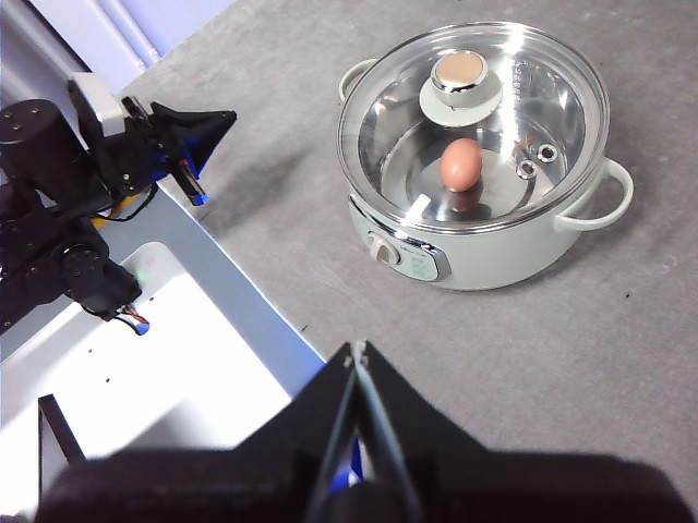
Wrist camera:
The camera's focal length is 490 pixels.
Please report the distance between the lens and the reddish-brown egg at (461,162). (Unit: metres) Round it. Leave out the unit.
0.48
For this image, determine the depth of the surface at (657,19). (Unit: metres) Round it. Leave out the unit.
0.62
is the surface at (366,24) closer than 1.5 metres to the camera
Yes.
